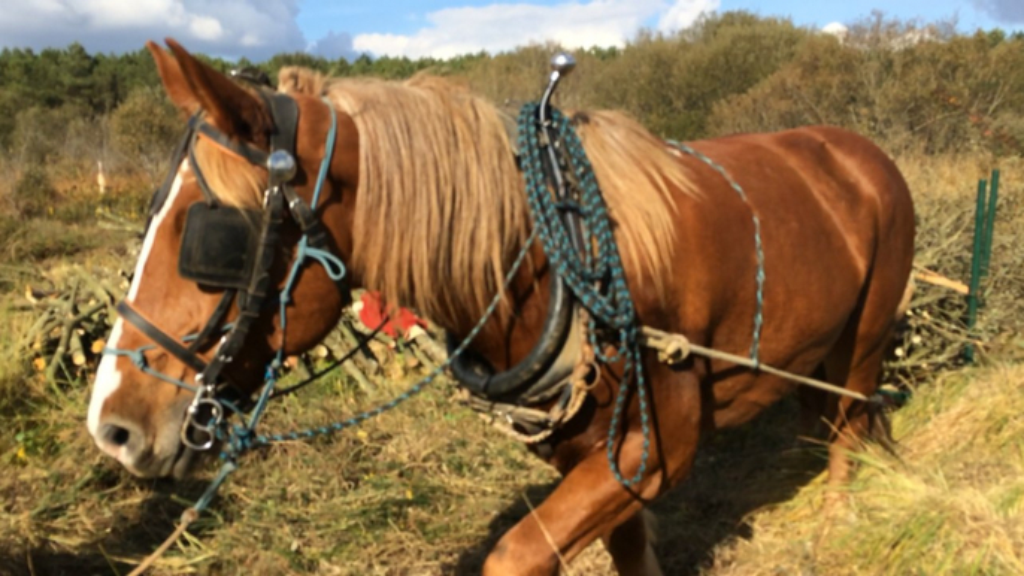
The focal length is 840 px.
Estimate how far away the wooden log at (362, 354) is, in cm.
562.5
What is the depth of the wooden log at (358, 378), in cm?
540.2
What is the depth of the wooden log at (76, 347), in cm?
541.2
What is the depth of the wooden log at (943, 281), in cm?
462.1
